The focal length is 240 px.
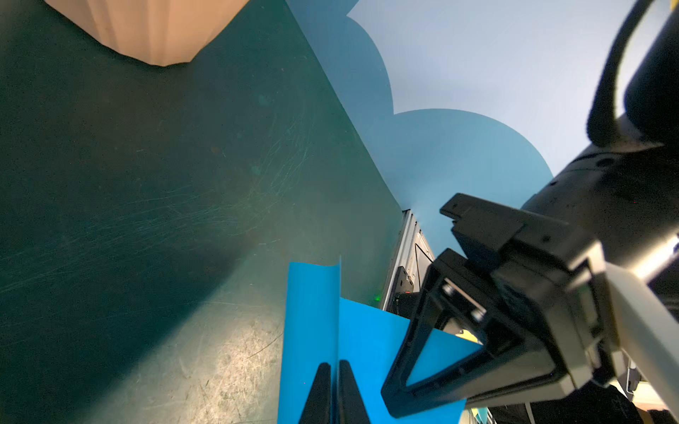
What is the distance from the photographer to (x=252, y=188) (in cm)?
30.0

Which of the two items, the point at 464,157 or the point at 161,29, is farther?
the point at 464,157

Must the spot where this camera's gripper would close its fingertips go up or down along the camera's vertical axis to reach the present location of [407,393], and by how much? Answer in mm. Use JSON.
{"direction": "down", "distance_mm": 45}

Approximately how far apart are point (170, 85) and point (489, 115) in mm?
574

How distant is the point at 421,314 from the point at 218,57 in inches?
14.21

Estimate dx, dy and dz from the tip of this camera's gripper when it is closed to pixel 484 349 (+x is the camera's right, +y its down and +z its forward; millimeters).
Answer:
(74, 9, 23)

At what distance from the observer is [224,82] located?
0.304 metres

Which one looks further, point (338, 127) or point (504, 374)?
point (338, 127)

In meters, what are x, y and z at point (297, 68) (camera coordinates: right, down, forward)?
(-0.069, -0.260, 0.426)

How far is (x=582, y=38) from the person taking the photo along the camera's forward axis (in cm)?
40.2

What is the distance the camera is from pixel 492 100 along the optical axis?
0.493m

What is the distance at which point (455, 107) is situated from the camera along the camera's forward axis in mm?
522

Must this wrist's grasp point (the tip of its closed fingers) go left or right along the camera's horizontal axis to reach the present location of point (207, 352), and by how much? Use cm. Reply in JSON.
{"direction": "left", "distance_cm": 12.1}

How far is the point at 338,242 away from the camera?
405 millimetres

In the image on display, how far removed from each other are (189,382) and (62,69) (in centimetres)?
26.3

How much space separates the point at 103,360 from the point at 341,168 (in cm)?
39.2

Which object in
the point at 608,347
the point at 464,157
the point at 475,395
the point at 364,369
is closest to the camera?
the point at 608,347

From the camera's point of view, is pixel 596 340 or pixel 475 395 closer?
pixel 596 340

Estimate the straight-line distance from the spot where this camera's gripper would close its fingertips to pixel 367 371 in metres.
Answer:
0.065

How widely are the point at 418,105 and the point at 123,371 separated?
61.9 cm

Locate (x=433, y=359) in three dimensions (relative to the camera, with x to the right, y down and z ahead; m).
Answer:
(0.059, 0.077, 0.143)

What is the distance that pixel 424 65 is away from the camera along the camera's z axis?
49.7cm

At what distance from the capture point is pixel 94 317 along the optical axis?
0.174 meters

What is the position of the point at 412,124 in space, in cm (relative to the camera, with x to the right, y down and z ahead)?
(18.4, -22.2, 56.9)

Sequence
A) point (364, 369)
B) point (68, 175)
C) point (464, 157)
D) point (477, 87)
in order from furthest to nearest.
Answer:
1. point (464, 157)
2. point (477, 87)
3. point (68, 175)
4. point (364, 369)

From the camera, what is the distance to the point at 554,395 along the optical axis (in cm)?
10.0

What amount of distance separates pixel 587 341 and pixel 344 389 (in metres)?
0.096
